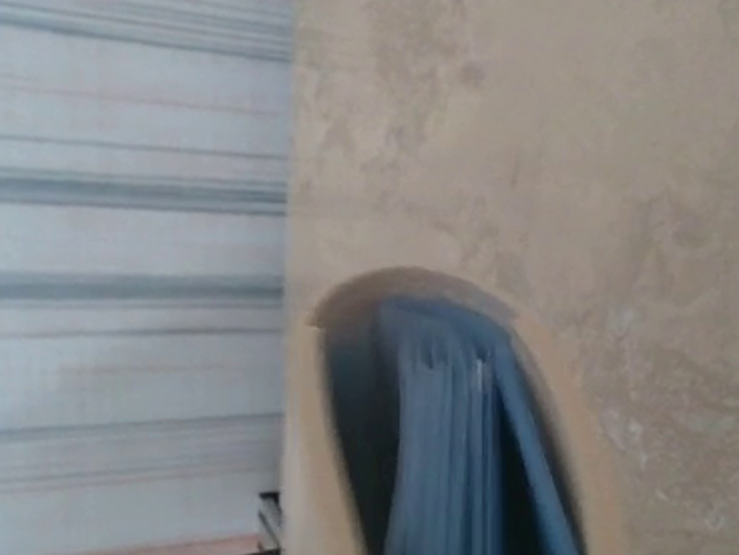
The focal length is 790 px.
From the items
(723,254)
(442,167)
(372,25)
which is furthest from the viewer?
(372,25)

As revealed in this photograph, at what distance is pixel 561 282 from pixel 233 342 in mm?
431

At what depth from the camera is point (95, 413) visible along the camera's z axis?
2.054ft

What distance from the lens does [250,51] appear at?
0.623 m

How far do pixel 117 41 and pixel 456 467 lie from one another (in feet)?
1.830

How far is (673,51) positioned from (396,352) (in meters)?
0.145

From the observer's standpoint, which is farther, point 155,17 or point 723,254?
point 155,17

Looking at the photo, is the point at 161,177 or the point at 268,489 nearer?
the point at 161,177

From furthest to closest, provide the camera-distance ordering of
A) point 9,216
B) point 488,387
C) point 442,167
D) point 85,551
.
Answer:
1. point 85,551
2. point 9,216
3. point 442,167
4. point 488,387

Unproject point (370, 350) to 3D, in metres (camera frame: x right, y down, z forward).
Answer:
(0.000, 0.011, 0.117)

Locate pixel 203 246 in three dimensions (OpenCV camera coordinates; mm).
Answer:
(-126, -22, 634)

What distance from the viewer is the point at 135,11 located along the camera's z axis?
594 millimetres

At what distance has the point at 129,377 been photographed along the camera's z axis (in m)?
0.630

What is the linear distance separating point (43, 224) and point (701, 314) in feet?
1.666

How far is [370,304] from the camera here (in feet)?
0.387

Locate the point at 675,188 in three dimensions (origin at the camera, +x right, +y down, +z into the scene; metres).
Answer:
(0.083, -0.024, 0.210)

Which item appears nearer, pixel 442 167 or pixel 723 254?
pixel 723 254

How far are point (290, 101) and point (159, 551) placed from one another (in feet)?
1.249

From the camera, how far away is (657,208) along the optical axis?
0.712 ft

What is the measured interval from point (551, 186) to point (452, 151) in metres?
0.078

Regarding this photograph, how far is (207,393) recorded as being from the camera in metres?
0.652

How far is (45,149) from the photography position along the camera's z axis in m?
0.588

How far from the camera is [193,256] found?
63.2cm
